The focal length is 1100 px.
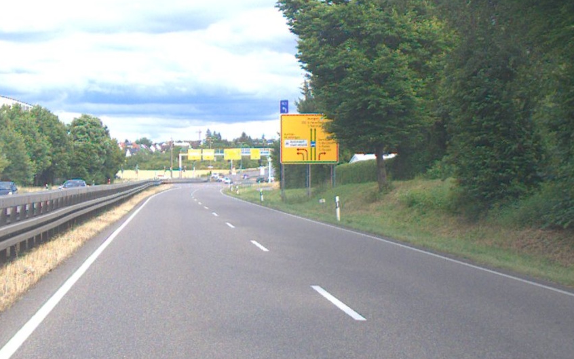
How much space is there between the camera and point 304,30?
176ft

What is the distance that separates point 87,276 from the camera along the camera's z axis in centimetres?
1687

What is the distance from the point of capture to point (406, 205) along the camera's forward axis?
4883cm

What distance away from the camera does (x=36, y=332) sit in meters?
10.8

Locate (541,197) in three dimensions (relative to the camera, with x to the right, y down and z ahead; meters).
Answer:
(7.17, 0.48, 31.82)

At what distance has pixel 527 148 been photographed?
35.2 m

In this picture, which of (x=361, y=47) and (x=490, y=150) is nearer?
(x=490, y=150)

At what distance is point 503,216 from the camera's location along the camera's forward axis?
34.3m

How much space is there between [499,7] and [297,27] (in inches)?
1135

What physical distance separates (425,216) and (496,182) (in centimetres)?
748

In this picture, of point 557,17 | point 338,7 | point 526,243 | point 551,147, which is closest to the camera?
point 557,17

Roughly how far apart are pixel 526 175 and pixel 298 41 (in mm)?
20170

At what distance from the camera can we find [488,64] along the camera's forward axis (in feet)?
122

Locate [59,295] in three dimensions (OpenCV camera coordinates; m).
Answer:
(-2.96, 1.44, 14.07)

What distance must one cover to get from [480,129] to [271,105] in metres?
41.2

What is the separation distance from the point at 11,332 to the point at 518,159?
84.9 ft

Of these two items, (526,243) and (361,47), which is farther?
(361,47)

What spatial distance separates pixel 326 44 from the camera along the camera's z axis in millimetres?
53212

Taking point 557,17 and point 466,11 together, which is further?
point 466,11

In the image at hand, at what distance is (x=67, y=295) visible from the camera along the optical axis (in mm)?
14232

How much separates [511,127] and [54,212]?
15.6 m

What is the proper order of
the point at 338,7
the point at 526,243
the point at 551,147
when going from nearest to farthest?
1. the point at 526,243
2. the point at 551,147
3. the point at 338,7

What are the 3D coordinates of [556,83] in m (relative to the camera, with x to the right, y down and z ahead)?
(7.22, -2.46, 30.33)
